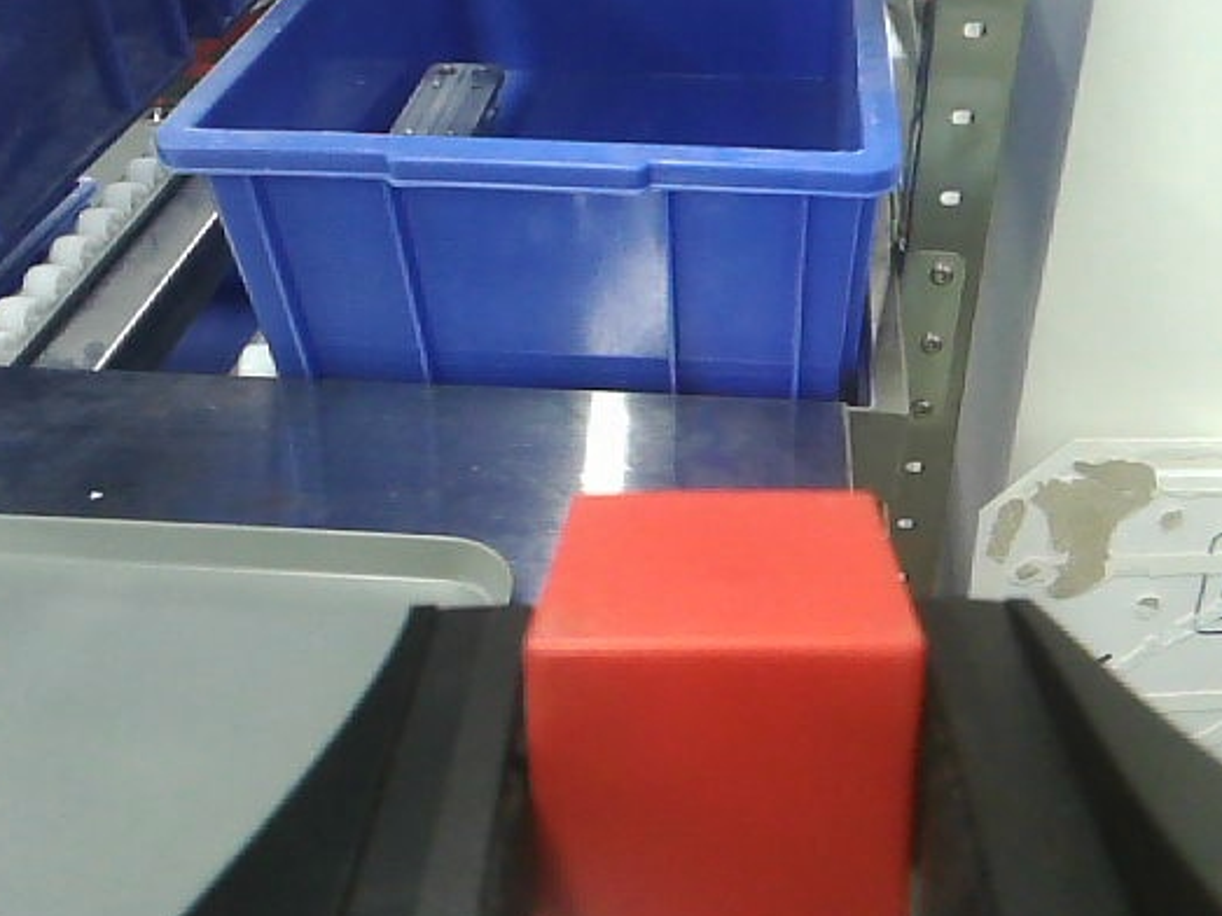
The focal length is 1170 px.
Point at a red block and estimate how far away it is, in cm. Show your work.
Pixel: (725, 713)
Opposite edges: (526, 727), (919, 727)
Span in pixels = 919 - 526 = 393 px
True span ≈ 3.3 cm
Distance from the camera = focal length · true span / span in pixels = 1170 · 3.3 / 393 = 9.8 cm
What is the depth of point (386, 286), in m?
0.590
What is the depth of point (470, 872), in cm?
7.6
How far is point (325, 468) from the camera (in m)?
0.549
